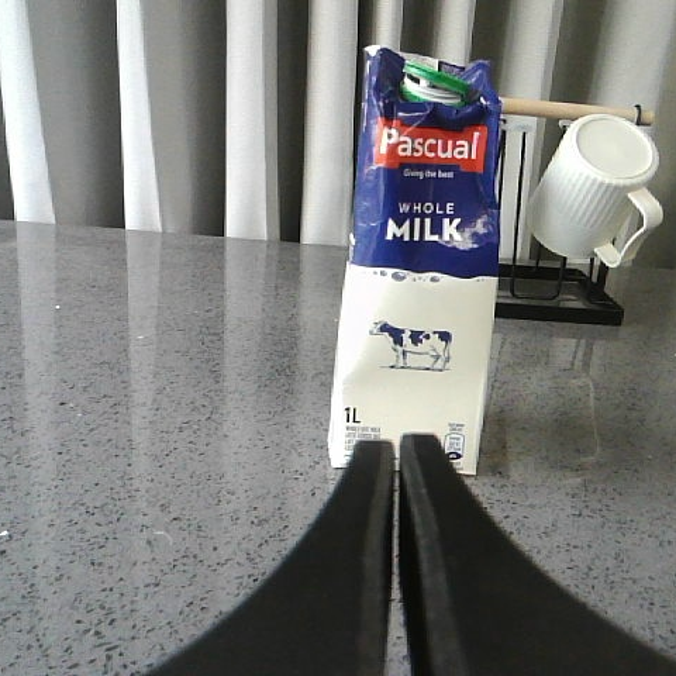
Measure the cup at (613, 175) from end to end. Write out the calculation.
Real size ≈ 11.4 cm
Opposite edges: (570, 257), (638, 129)
Apparent size = √((638 - 570)² + (257 - 129)²) = 145 px
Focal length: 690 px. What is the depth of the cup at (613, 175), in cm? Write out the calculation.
Depth = focal length × real size / apparent size = 690 × 11.4 / 145 = 54.2 cm
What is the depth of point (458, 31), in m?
0.68
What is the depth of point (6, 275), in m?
0.57
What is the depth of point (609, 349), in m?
0.54
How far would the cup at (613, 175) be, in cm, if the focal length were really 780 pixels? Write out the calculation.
Depth = focal length × real size / apparent size = 780 × 11.4 / 145 = 61.3 cm
